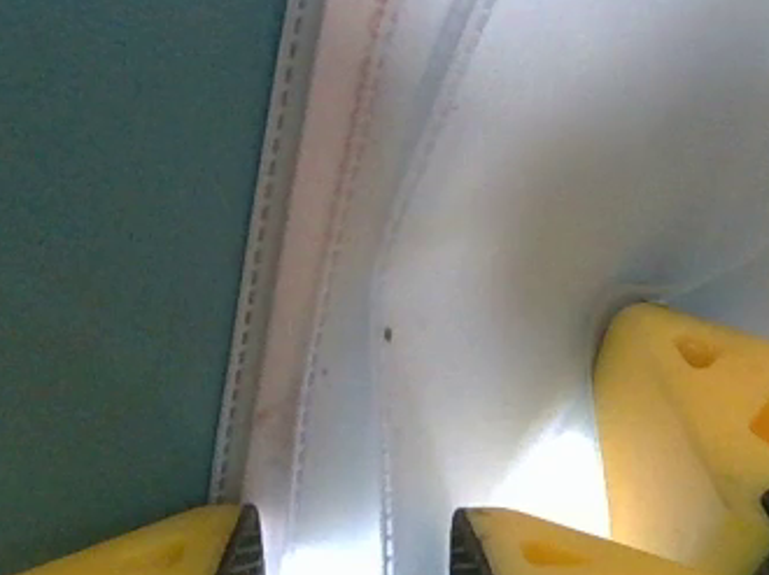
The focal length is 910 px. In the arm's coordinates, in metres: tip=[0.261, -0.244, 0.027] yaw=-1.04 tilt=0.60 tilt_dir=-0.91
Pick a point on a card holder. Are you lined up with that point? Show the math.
Card holder: at (101, 75)
Where the gripper would land if lowered vertically: (327, 516)
Offset right in the image ≈ -0.019 m
Offset up in the image ≈ 0.051 m
Image right, in the arm's axes = (cos(yaw), sin(yaw)) = (cos(-1.04), sin(-1.04)) = (0.506, -0.862)
Image up, in the arm's axes = (-sin(yaw), cos(yaw)) = (0.862, 0.506)
Move = offset right · image right + offset up · image up = -0.019 · (0.506, -0.862) + 0.051 · (0.862, 0.506) = (0.034, 0.042) m
New position = tip + move = (0.261, -0.244) + (0.034, 0.042) = (0.295, -0.202) m
Length of the move = √(0.034² + 0.042²) = 0.054 m
Lined up (within 0.02 m)? 0.054 ≥ 0.02, so no
